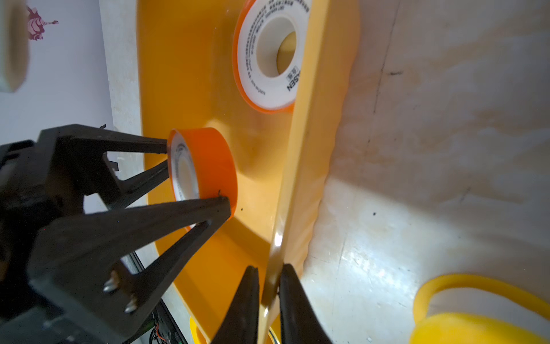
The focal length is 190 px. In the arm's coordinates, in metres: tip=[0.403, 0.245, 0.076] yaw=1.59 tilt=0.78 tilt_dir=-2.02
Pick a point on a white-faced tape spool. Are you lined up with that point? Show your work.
White-faced tape spool: at (273, 18)
Going straight down, the gripper lands at: (270, 276)
Gap right in the picture ≈ -0.028 m
Gap up in the picture ≈ 0.134 m
Picture right, in the arm's axes = (cos(yaw), sin(yaw)) = (cos(1.59), sin(1.59)) = (-0.019, 1.000)
Picture up, in the arm's axes = (-sin(yaw), cos(yaw)) = (-1.000, -0.019)
Move = gap right × picture right + gap up × picture up = -0.028 × (-0.019, 1.000) + 0.134 × (-1.000, -0.019) = (-0.133, -0.031) m
Target = tip + move = (0.403, 0.245) + (-0.133, -0.031) = (0.270, 0.214) m
Length of the move = √((-0.133)² + (-0.031)²) = 0.137 m
Lined up (within 0.02 m)? 0.137 ≥ 0.02, so no
